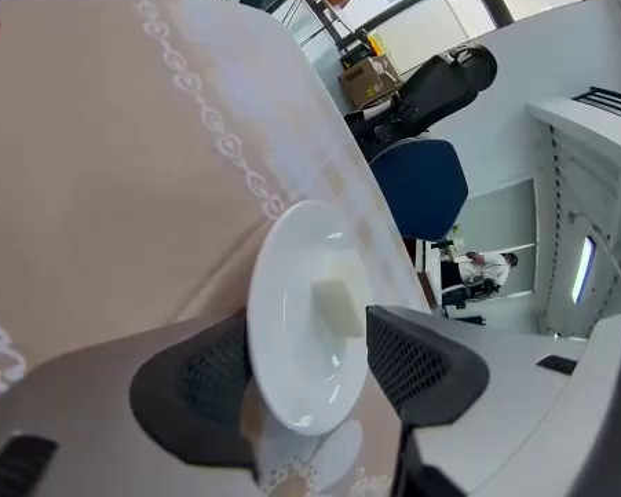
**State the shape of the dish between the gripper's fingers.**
The dish is round, though it looks oval from this angle.

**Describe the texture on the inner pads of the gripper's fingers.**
The pads have a dark, grid-like mesh texture.

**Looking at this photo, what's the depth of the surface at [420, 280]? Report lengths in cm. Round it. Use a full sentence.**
Relative to the camera, the surface at [420, 280] sits at a depth of 130 centimeters.

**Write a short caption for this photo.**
A robot gripper reaches around a white plate holding a small pale block on a covered table, with a person in the background.

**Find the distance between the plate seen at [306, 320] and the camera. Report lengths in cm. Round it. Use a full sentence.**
The estimated depth of the plate seen at [306, 320] from the camera is 14 centimeters.

